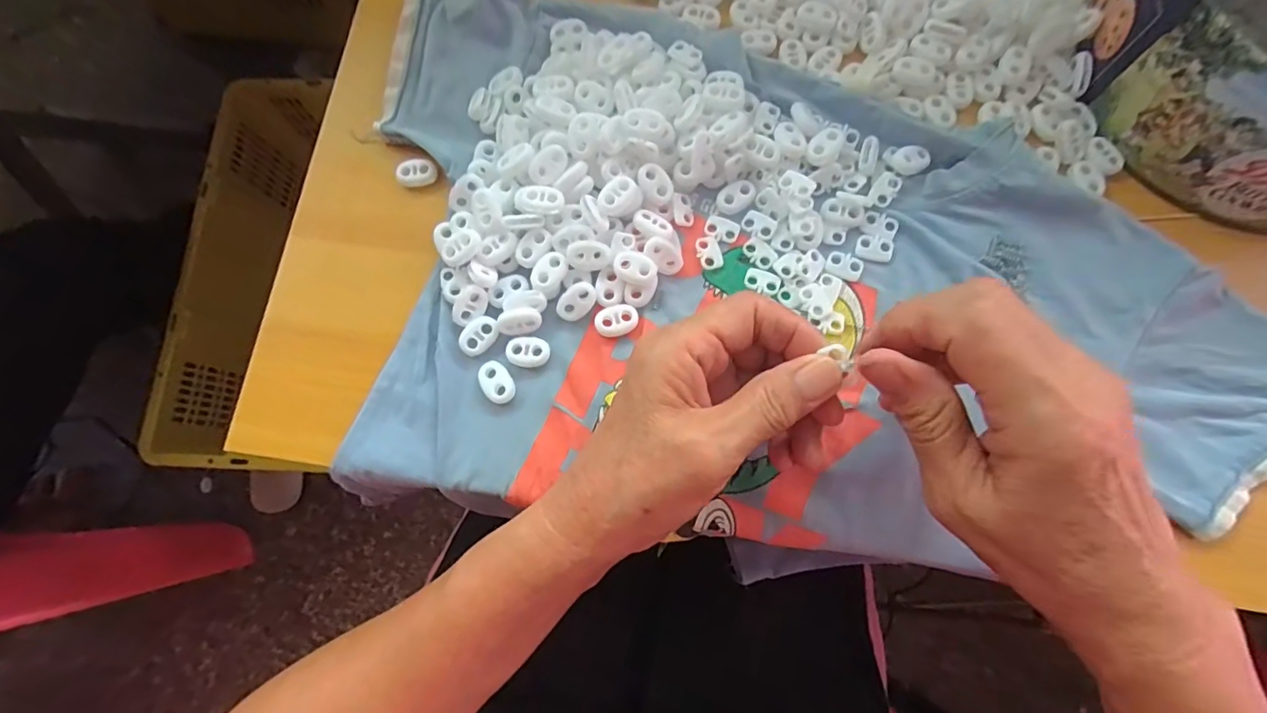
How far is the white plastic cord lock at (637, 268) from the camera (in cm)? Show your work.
Endpoints: (613, 268), (657, 268)
Physical size ≈ 2.3 cm
Apparent size = 657 - 613 = 44 px
Focal length ≈ 540 px
Depth = focal length × physical size / apparent size = 540 × 2.3 / 44 = 28.2 cm
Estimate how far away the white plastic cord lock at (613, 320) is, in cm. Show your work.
Endpoints: (593, 320), (639, 320)
Physical size ≈ 2.3 cm
Apparent size = 639 - 593 = 46 px
Depth = focal length × physical size / apparent size = 540 × 2.3 / 46 = 27.0 cm
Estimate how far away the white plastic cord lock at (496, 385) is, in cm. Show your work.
Endpoints: (485, 362), (508, 402)
Physical size ≈ 2.4 cm
Apparent size = √((508 - 485)² + (402 - 362)²) = 46 px
Depth = focal length × physical size / apparent size = 540 × 2.4 / 46 = 28.2 cm
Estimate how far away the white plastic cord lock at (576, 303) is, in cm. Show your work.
Endpoints: (592, 284), (561, 318)
Physical size ≈ 2.4 cm
Apparent size = √((592 - 561)² + (318 - 284)²) = 46 px
Depth = focal length × physical size / apparent size = 540 × 2.4 / 46 = 28.2 cm
